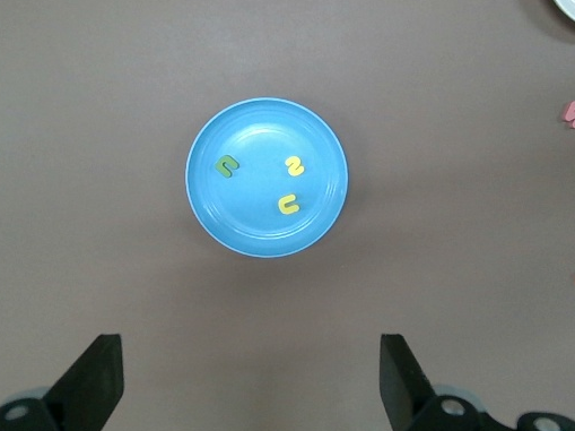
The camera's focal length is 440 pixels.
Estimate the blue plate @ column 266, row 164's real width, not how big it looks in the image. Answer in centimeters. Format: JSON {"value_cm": 19.7}
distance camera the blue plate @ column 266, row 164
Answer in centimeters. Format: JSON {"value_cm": 54.9}
